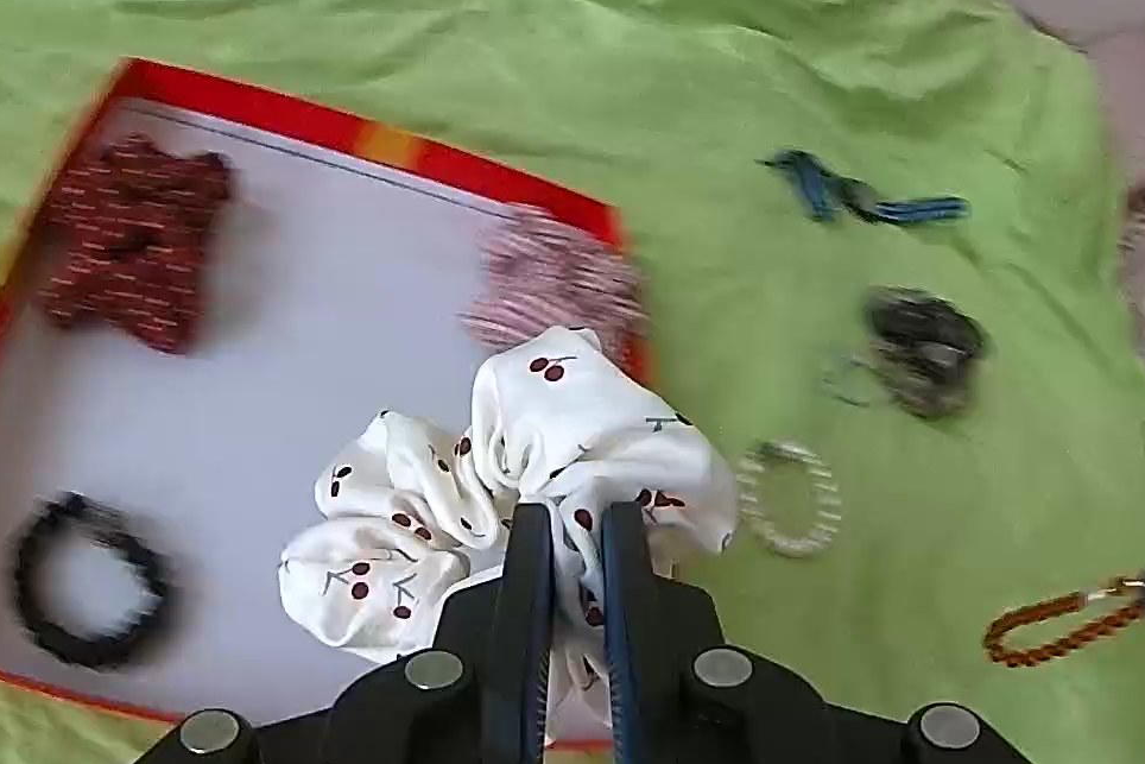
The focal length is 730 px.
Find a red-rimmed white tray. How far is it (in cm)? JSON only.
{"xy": [346, 128], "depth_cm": 32.7}
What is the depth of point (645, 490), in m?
0.13
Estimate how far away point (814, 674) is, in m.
0.30
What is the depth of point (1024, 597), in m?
0.41
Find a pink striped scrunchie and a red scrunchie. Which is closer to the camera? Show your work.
Pink striped scrunchie: at (555, 279), depth ~ 32.5 cm
Red scrunchie: at (133, 244), depth ~ 22.8 cm
Comparison: 22.8 < 32.5
Answer: red scrunchie
